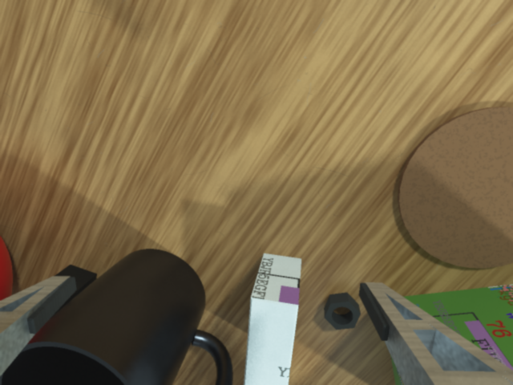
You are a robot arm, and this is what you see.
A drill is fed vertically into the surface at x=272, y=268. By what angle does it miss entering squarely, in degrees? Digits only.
90
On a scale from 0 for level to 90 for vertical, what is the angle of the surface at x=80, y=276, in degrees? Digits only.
90
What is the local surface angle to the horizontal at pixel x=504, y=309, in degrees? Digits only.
90
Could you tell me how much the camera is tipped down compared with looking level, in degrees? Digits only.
71
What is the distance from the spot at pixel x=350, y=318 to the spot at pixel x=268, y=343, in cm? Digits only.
6.4
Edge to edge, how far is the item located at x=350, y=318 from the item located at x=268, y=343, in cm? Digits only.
1.8
